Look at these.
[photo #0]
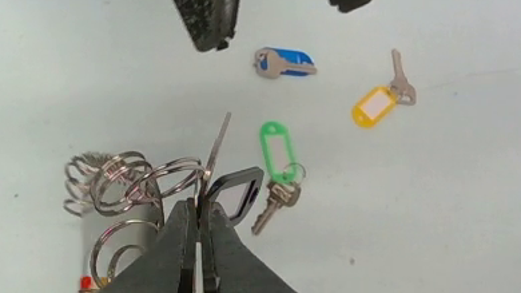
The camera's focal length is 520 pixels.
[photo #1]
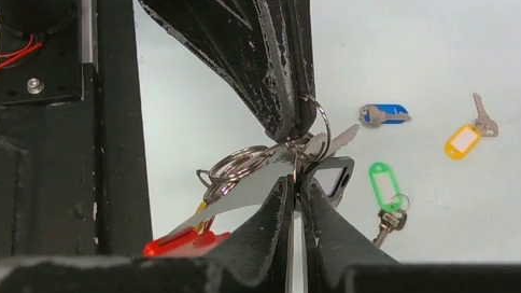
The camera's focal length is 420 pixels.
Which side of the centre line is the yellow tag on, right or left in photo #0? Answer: Right.
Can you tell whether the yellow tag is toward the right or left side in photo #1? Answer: Right.
